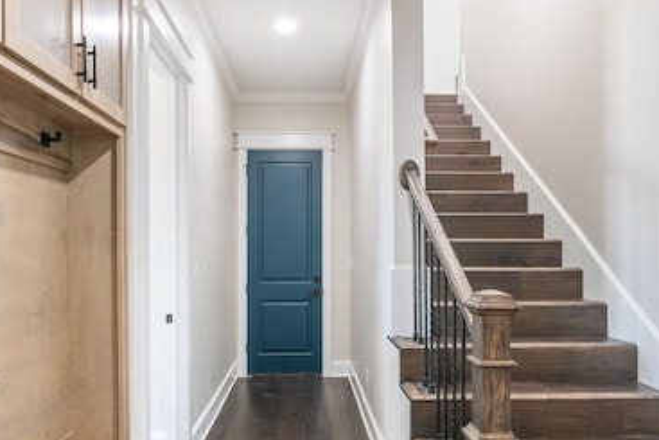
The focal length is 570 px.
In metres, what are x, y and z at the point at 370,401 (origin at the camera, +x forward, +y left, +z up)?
(3.90, -0.28, -1.27)

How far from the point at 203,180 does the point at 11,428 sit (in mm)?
2670

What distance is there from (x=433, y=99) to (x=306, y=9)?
6.49 feet

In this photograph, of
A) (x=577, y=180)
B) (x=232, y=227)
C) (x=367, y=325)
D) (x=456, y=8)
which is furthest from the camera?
(x=456, y=8)

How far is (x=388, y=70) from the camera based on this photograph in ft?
9.90

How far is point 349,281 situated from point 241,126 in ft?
6.26

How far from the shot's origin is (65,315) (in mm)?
1913

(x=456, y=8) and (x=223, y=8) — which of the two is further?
(x=456, y=8)

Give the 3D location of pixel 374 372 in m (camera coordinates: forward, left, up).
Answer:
(3.71, -0.29, -1.02)

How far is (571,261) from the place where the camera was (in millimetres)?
3446

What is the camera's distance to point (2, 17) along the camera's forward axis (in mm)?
1199

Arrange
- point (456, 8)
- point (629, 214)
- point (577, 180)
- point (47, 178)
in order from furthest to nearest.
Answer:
point (456, 8), point (577, 180), point (629, 214), point (47, 178)

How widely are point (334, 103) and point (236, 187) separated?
1328mm

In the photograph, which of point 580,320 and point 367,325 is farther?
point 367,325

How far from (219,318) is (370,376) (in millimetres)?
1442

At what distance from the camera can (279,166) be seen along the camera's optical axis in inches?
227

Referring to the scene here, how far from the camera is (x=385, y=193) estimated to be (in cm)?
318

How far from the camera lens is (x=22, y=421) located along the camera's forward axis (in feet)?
5.29

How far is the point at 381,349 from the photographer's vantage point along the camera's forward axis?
3.32 m

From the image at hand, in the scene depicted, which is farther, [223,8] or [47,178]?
[223,8]

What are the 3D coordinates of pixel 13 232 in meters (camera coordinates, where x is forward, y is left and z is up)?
(1.60, 0.91, -0.04)

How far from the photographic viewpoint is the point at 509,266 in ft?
11.5

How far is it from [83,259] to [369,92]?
2.58m
